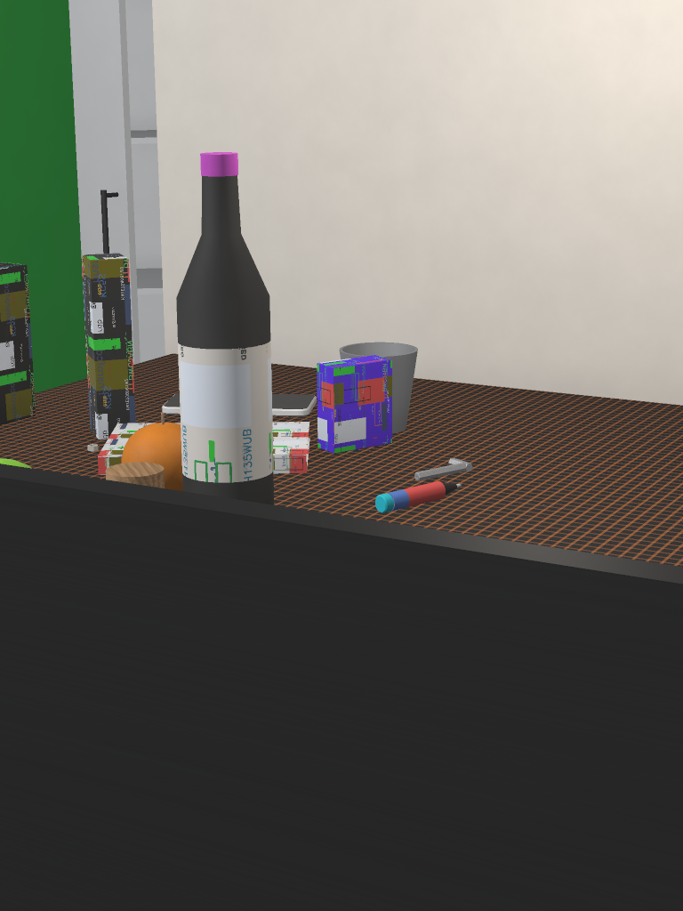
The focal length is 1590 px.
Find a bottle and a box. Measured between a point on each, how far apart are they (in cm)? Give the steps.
Bottle: pixel (225, 351), depth ≈ 126.3 cm
Box: pixel (108, 342), depth ≈ 158.2 cm
Gap in the image plane ≈ 14.3 cm
Depth gap = 158.2 − 126.3 = 31.9 cm
Total distance = √(gap in the image plane² + depth gap²) = √(14.3² + 31.9²) = 35.0 cm
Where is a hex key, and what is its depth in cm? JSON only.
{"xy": [445, 471], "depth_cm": 145.5}
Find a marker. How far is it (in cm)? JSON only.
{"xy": [413, 495], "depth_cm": 135.3}
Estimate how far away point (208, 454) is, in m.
1.286
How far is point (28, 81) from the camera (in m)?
1.987
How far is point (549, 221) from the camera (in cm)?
176.1
